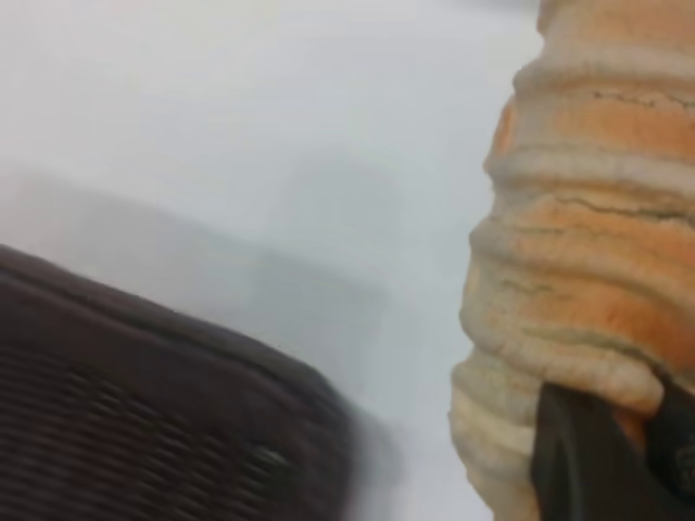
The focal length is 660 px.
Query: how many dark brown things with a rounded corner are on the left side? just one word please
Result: one
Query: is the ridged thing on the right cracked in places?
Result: yes, there are a few thin cracks running across it.
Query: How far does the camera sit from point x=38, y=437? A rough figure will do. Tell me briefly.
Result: Around 13 inches.
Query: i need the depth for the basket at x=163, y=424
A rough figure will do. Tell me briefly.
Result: Close to 13 inches.
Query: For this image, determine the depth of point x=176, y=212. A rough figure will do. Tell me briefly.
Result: Roughly 16 inches from the viewpoint.
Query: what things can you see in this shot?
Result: a ridged orange and cream object, a dark brown item with a ribbed or woven texture, and a pale surface behind them.
